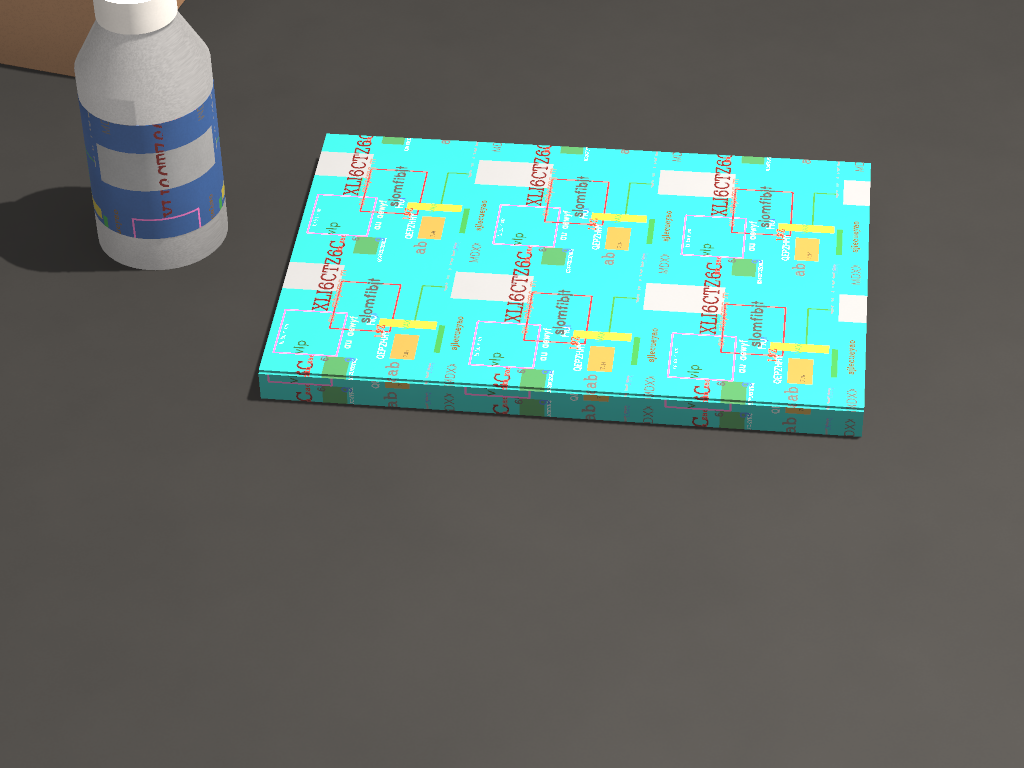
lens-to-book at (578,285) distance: 40.1 in.
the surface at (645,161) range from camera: 42.4 in.
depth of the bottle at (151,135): 39.7 in.
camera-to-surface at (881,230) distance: 41.8 in.
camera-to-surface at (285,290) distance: 40.1 in.
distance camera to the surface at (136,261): 41.2 in.
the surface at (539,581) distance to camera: 36.1 in.
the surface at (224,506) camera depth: 37.3 in.
